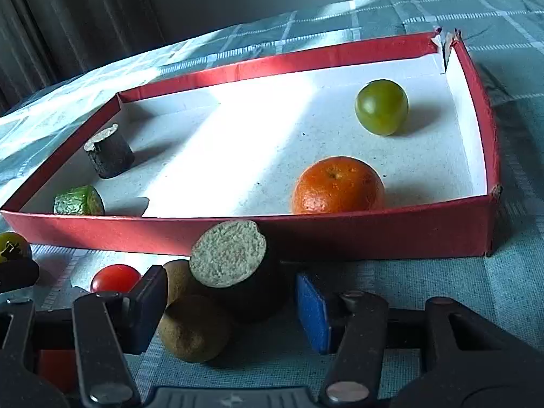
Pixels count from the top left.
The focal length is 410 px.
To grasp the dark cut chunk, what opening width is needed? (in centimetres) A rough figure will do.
3 centimetres
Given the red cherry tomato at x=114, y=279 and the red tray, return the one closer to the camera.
the red tray
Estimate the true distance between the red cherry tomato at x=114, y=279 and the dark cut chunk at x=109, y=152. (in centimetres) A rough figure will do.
14 centimetres
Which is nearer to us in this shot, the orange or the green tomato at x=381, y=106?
the orange
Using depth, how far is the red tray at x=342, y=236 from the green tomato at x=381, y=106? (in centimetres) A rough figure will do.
10 centimetres
